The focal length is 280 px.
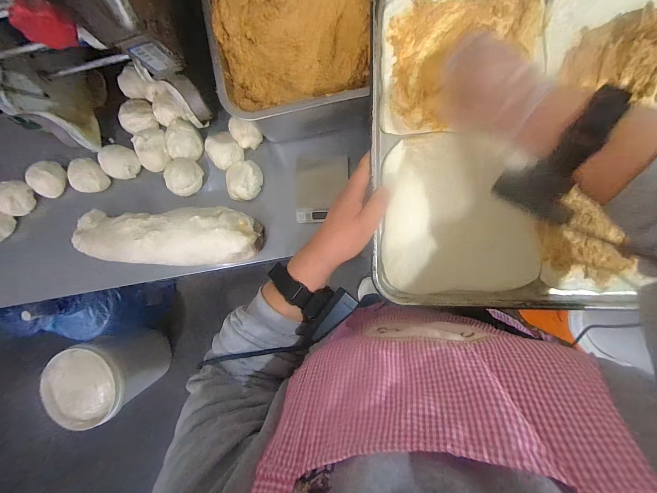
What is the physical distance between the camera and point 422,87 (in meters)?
0.34

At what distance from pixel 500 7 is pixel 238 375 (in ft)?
1.76

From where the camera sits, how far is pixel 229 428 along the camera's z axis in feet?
0.79

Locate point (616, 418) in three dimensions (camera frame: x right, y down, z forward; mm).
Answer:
(181, 108, 175)

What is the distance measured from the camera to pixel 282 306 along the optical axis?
32.6cm

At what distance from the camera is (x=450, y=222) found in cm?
34.6

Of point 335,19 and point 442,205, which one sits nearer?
point 442,205

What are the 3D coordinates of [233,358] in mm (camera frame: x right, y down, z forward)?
(-108, 128, 316)

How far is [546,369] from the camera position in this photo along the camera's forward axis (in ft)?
0.70

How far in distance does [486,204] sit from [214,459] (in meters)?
0.38

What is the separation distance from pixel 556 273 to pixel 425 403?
0.25 m

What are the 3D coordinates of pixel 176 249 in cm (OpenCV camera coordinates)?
(-27.0, 0.6, 49.5)

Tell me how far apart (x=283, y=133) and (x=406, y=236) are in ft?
1.00

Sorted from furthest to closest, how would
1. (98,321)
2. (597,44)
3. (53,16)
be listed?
(98,321), (597,44), (53,16)

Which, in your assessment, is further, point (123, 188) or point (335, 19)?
point (123, 188)

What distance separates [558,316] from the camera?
0.99 metres

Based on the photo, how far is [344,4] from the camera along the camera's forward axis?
1.329 ft

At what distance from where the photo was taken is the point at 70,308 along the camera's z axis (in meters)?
0.93

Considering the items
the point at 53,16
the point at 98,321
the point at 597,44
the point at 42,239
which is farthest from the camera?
the point at 98,321

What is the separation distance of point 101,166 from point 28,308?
0.58 metres

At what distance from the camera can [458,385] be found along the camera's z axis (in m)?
0.21

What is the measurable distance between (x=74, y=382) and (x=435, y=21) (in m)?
1.43

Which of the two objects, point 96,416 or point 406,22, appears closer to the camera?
point 406,22
